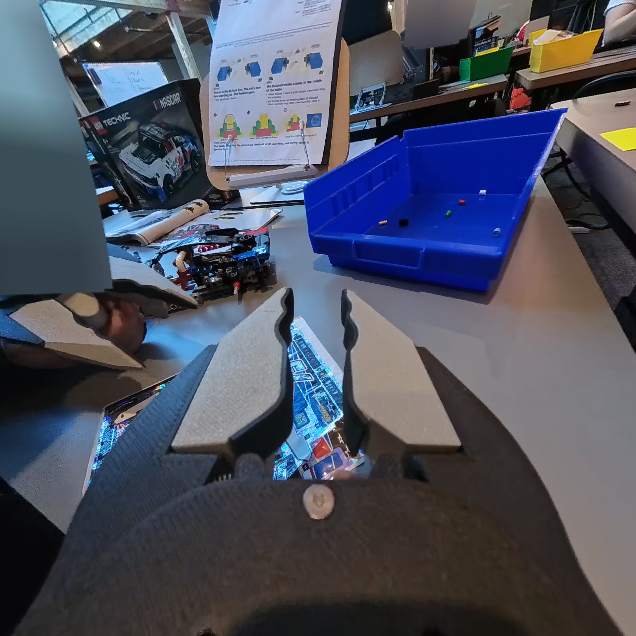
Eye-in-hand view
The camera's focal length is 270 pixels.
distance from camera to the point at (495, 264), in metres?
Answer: I'd estimate 0.219 m.
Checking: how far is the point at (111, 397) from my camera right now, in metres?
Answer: 0.253 m or so.
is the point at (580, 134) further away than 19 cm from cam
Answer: yes
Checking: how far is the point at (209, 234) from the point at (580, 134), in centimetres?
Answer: Roughly 48.2 cm in a straight line.
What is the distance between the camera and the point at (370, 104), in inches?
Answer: About 61.9 in from the camera.
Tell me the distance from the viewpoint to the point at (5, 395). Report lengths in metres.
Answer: 0.289 m from the camera.
